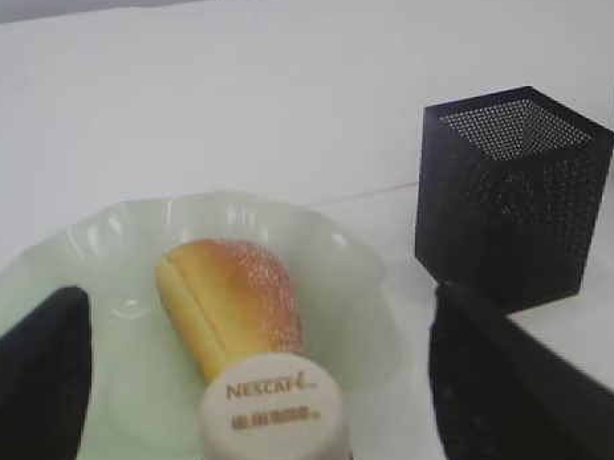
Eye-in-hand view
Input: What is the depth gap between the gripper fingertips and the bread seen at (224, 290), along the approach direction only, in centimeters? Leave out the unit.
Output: 18.1
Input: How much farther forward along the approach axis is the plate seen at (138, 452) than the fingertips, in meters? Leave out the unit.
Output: 0.143
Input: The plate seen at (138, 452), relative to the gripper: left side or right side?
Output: left
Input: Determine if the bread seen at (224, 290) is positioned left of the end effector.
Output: yes
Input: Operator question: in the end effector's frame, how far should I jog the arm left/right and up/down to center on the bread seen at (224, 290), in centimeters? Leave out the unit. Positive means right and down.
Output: -1.5, 10.6
